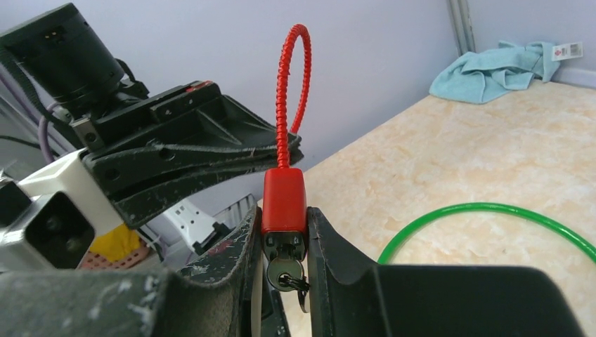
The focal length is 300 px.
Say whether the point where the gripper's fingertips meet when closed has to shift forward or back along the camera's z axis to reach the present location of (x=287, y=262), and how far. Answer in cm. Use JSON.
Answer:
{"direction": "back", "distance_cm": 3.1}

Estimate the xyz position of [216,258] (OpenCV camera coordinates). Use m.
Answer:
(-0.022, 0.024, 0.084)

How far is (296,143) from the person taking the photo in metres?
0.181

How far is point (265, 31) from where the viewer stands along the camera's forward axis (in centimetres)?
70.1

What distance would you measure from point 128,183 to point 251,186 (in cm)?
69.4

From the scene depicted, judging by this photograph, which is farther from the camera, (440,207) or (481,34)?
(481,34)

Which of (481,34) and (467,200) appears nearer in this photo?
(467,200)

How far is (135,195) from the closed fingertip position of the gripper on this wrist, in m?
0.105

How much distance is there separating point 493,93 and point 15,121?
42.10 inches

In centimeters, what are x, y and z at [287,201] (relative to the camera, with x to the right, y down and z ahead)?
(-0.4, 1.3, 12.3)

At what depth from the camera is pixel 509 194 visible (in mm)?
487

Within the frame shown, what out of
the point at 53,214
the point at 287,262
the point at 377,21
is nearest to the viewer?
the point at 287,262

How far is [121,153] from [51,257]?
0.068m

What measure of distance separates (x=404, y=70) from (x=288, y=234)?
0.833 meters

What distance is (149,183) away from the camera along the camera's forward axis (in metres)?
0.191

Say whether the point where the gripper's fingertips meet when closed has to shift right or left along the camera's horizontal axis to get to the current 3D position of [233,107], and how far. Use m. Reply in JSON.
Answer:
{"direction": "left", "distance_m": 0.042}

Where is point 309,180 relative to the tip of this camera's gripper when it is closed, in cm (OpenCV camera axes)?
(3.4, 0.4, 64.9)

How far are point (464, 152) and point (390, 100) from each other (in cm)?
31.1

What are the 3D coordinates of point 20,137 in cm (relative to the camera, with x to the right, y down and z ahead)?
(-61.7, -7.2, 66.6)

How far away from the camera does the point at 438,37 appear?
820mm

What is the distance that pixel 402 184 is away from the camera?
2.034ft

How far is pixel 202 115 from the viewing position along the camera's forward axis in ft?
0.677

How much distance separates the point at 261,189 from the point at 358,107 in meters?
0.359

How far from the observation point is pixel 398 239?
51.4 cm

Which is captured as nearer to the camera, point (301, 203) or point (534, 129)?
point (301, 203)

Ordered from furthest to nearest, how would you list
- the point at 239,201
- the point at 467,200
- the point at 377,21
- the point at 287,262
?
the point at 239,201
the point at 377,21
the point at 467,200
the point at 287,262

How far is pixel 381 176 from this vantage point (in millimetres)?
670
